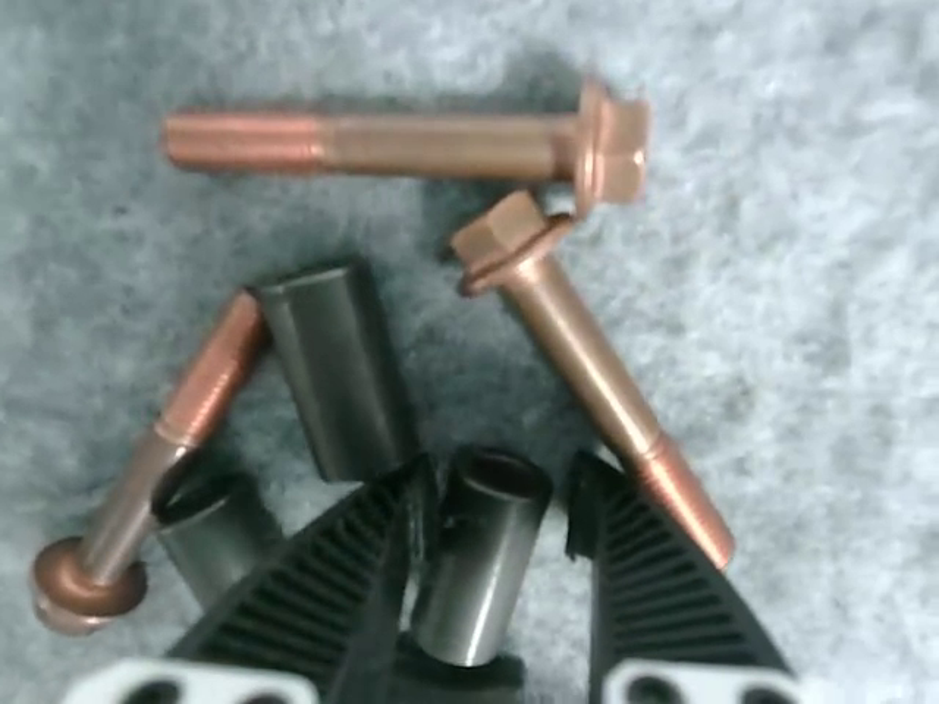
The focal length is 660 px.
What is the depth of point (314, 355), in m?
0.12
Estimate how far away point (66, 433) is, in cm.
14.1
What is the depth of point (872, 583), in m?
0.14
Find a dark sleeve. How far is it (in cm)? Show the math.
Position in the image: (483, 566)
Edge pixels: (433, 542), (525, 573)
Apparent size = sqrt((525 - 433)^2 + (573 - 542)^2) = 97 px
True size: about 1.9 cm
Depth = focal length * true size / apparent size = 660 * 1.9 / 97 = 12.9 cm
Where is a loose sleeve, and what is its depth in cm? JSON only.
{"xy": [335, 371], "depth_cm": 11.8}
